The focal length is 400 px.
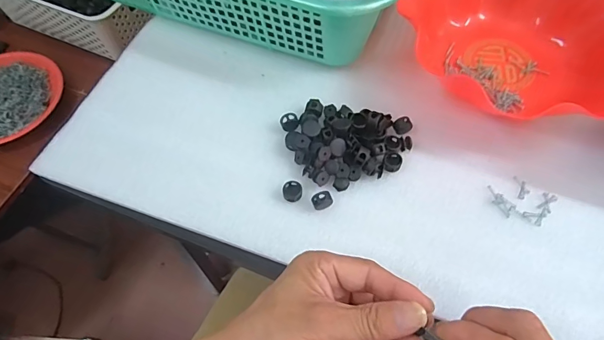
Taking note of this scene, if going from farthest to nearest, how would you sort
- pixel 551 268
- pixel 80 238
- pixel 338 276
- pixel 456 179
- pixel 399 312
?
pixel 80 238
pixel 456 179
pixel 551 268
pixel 338 276
pixel 399 312

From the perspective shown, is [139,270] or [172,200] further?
[139,270]

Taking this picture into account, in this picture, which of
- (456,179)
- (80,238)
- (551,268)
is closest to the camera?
(551,268)

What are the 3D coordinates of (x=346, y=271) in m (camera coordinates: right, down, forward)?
(0.029, 0.066, 0.262)

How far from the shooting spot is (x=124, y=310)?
1063 mm

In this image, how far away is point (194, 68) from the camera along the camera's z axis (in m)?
0.429

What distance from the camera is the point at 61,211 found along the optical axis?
3.168 ft

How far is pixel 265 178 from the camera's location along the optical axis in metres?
0.370

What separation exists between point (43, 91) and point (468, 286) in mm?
715

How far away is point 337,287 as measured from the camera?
267mm

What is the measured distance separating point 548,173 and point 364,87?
0.190 m

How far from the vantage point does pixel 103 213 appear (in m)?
1.026

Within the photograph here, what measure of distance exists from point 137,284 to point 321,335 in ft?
3.222

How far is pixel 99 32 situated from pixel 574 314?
74.5cm

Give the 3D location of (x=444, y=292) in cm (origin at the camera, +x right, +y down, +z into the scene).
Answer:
(11.2, 9.6, 31.6)

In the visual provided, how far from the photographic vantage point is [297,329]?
23.0 cm

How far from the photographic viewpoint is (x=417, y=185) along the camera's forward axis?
36.5 cm

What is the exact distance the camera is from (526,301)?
310 millimetres

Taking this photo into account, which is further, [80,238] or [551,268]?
[80,238]

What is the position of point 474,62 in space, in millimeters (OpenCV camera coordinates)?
(185, -116, 434)

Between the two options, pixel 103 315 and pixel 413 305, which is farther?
pixel 103 315

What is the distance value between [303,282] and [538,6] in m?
0.397

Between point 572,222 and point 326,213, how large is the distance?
8.20 inches
